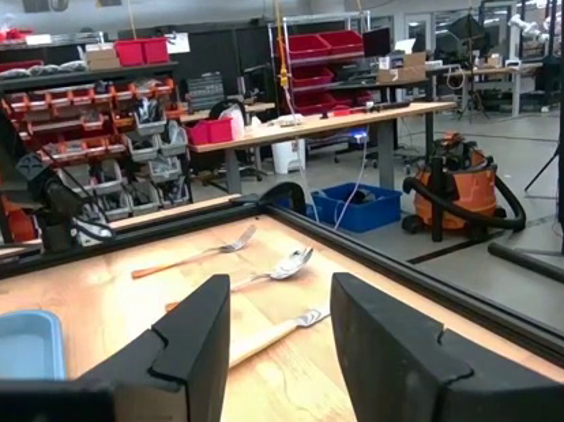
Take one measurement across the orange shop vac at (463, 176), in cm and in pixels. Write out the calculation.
Actual size ≈ 53.3 cm
Opposite edges: (463, 138), (463, 232)
Size in the image = 232 - 138 = 94 px
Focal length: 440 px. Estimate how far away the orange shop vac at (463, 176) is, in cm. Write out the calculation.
Distance = focal length · actual size / size in the image = 440 · 53.3 / 94 = 249.5 cm
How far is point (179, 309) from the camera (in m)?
0.083
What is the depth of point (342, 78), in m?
3.750
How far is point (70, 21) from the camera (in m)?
4.793
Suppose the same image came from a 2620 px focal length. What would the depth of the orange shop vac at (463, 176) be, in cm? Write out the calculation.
Distance = focal length · actual size / size in the image = 2620 · 53.3 / 94 = 1485.6 cm
